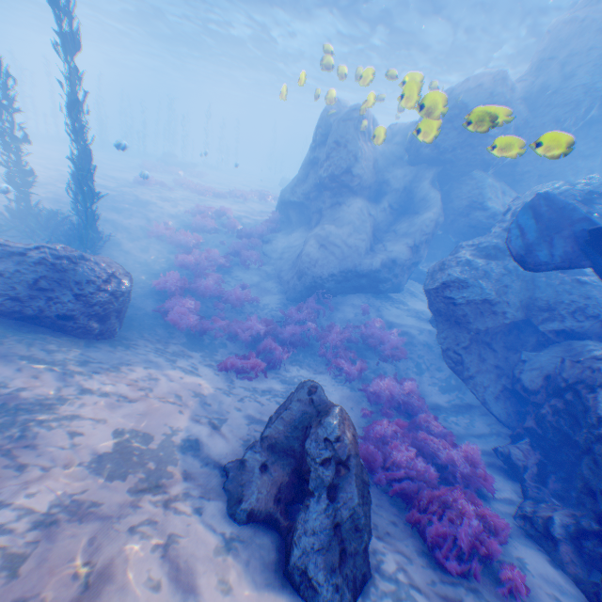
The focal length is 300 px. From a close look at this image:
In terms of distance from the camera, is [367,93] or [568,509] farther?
[367,93]

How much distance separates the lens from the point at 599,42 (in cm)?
1189

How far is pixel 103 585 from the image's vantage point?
2.71 m

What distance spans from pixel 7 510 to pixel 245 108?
3652 inches

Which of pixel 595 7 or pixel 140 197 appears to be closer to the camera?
pixel 595 7

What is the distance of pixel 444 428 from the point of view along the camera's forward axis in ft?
27.0

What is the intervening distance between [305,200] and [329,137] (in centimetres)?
321

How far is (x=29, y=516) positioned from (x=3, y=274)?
594 cm

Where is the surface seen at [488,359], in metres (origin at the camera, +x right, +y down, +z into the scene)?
(5.56, 1.74, 8.91)

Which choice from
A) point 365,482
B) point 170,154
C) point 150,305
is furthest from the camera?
point 170,154

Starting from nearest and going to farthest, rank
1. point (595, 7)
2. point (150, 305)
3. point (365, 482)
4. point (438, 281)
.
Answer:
point (365, 482)
point (438, 281)
point (150, 305)
point (595, 7)

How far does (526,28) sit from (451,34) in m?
4.23

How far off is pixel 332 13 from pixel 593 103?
16.4m

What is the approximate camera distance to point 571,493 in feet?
19.9

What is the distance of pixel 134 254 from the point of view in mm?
13586

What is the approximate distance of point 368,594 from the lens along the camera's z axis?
3719 mm

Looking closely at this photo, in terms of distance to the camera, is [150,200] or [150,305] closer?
[150,305]

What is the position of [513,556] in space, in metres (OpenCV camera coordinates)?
(3.45, 4.16, 4.90)

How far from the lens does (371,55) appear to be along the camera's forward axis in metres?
25.4

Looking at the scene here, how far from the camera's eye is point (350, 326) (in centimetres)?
1180

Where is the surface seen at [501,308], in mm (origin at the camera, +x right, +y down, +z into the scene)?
(5713, 201, 8562)

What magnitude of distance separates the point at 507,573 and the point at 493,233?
29.8ft

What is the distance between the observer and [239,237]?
16.2 meters
